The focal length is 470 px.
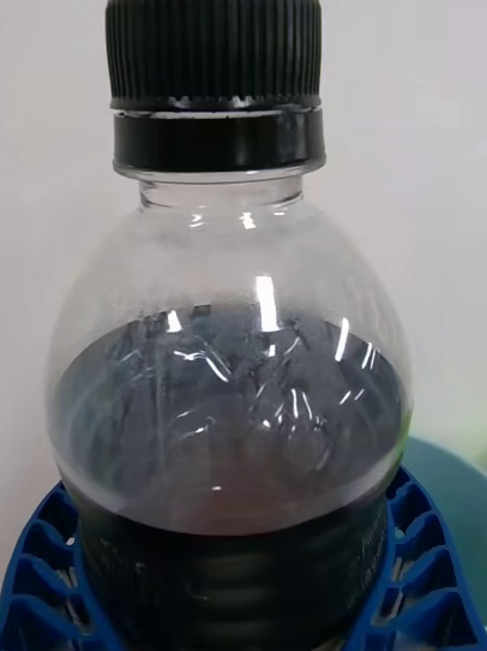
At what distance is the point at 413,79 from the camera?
27.6 centimetres

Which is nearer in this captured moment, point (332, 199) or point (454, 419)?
point (332, 199)

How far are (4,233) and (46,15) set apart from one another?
11.2 cm

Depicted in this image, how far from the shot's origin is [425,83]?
279 millimetres

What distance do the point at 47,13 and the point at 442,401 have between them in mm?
382

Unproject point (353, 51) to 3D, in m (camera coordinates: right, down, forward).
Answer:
(0.063, -0.157, 0.262)

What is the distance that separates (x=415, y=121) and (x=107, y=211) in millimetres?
194

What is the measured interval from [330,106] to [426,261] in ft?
0.419

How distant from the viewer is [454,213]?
319mm

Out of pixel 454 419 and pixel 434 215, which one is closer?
pixel 434 215

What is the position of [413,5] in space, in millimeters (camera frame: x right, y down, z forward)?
(97, -183, 261)

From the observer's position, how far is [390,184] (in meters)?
0.296

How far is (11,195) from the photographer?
249mm

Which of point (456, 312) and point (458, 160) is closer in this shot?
point (458, 160)

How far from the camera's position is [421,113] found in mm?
284

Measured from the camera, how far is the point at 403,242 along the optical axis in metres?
0.317

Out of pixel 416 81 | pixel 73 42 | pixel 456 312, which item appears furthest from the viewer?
pixel 456 312

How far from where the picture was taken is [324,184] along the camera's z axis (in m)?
0.284

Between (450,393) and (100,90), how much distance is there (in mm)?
342

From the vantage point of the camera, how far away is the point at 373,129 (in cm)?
28.0

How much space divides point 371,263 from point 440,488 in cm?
18.7

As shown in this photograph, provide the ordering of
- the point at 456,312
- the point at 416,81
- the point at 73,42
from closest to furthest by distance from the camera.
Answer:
the point at 73,42, the point at 416,81, the point at 456,312

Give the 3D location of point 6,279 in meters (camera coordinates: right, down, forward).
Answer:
(-0.134, -0.026, 0.265)
